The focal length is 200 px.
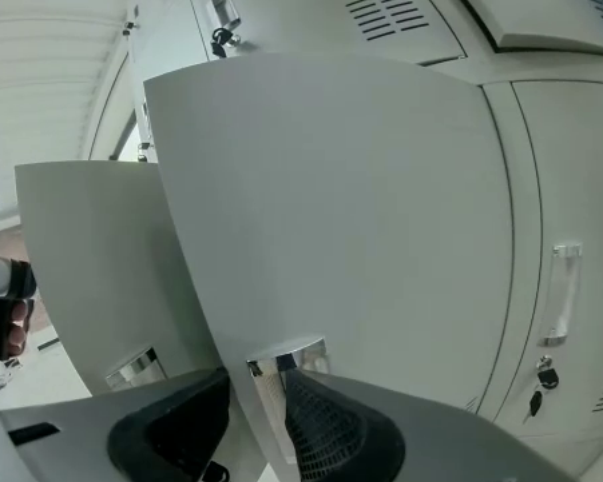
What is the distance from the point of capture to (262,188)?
0.329 feet

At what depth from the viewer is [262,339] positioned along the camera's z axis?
0.093m

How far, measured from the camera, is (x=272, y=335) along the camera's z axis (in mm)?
95

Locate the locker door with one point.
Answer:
[367,230]

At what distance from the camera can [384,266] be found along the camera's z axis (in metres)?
0.111

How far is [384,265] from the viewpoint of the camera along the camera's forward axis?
0.365 ft

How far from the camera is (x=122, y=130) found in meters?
1.811
